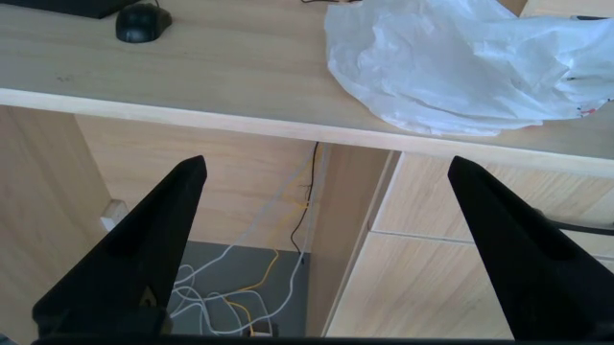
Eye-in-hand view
- closer to camera (the bag near (460, 66) vs the spot at pixel (557, 268)): spot at pixel (557, 268)
- depth reading for the spot at pixel (307, 85) (cm): 37.1
- the spot at pixel (293, 250) or the spot at pixel (548, 278) farther away: spot at pixel (293, 250)
- the spot at pixel (138, 171) z distance from camera (cm): 103.4
- the spot at pixel (565, 199) camera distance (cm): 35.6
- lens-to-spot at pixel (58, 322) distance (cm): 6.2
